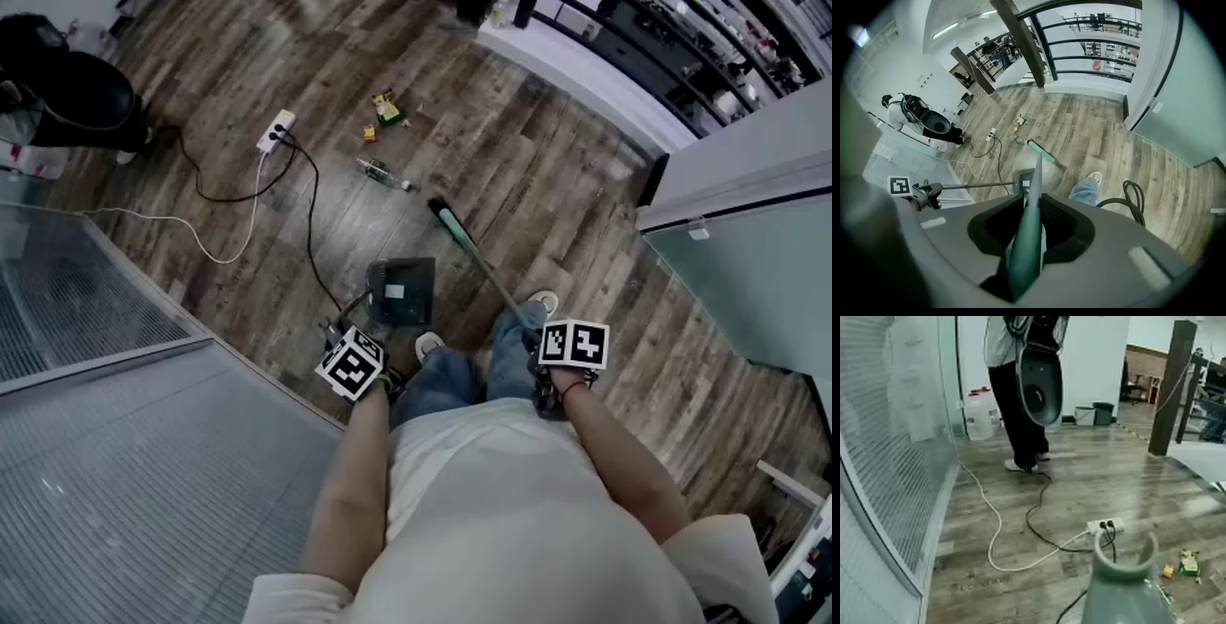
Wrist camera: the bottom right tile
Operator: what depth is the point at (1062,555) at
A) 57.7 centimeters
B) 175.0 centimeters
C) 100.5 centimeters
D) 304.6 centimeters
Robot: C
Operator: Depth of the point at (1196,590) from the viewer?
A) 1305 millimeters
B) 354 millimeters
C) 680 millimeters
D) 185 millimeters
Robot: C
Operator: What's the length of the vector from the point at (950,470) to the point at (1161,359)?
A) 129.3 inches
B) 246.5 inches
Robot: B
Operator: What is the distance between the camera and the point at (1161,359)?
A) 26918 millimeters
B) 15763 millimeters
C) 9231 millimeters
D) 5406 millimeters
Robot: D
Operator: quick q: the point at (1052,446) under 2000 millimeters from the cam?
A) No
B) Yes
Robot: A
